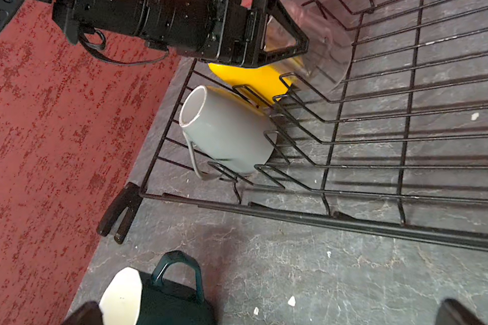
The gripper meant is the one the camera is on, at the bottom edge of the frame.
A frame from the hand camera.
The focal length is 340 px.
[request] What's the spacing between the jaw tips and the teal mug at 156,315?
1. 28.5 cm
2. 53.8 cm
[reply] 1
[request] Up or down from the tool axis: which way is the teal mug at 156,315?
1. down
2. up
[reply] 1
